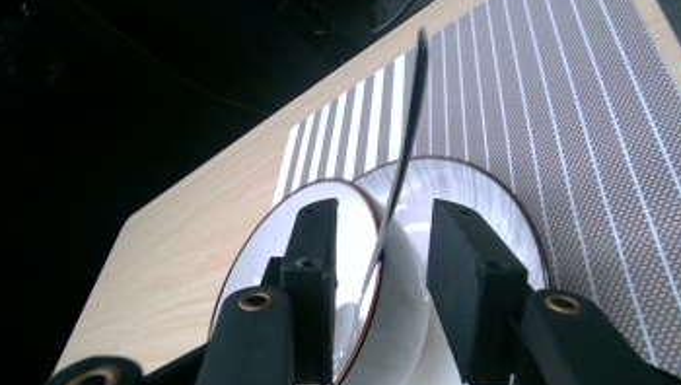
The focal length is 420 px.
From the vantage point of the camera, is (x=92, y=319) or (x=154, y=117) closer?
(x=92, y=319)

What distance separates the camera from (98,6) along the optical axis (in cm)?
132.4

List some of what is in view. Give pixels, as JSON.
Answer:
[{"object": "spoon handle", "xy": [403, 152]}]

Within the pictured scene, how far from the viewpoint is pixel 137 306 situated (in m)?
0.52

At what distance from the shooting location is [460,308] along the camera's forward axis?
0.271 ft

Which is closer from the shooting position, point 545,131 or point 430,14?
point 545,131

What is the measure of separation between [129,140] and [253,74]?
485mm

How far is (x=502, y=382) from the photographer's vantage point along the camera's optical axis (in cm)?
7.8

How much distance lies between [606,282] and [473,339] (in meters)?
0.12

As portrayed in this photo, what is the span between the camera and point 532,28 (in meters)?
0.27

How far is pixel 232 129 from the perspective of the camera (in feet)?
5.34

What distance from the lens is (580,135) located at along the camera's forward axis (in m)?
0.21

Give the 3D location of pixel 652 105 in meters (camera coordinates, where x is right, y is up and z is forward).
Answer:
(0.140, 0.039, 0.189)

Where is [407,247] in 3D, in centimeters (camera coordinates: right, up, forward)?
(2.7, -2.2, 16.9)

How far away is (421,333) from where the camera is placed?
0.17m

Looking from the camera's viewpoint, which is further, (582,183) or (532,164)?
(532,164)

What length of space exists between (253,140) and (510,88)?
0.34 meters

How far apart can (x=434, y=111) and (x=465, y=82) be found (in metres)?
0.03
